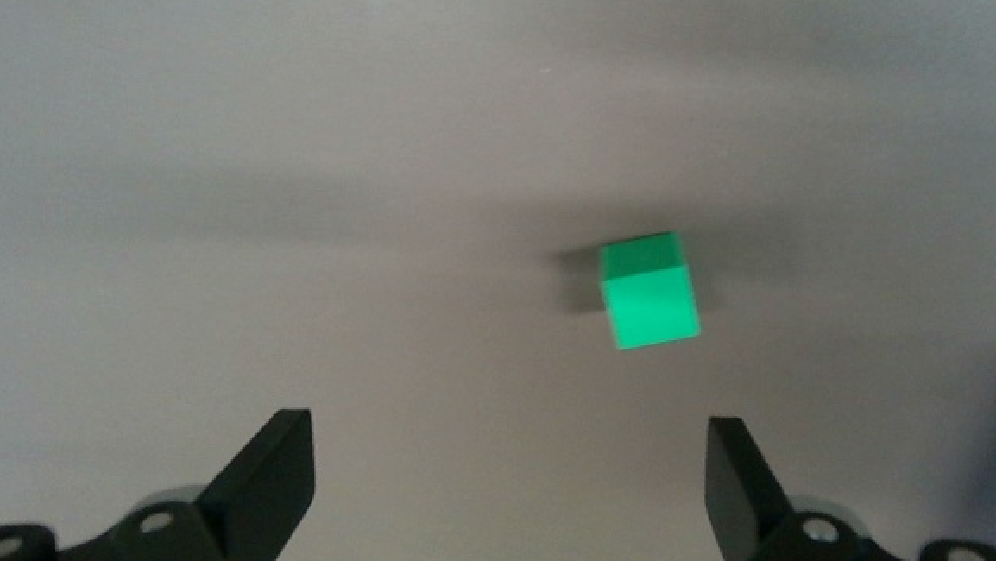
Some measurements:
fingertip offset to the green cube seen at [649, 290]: 49 mm to the right, then 18 mm up, then 108 mm forward
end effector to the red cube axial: Red cube not found
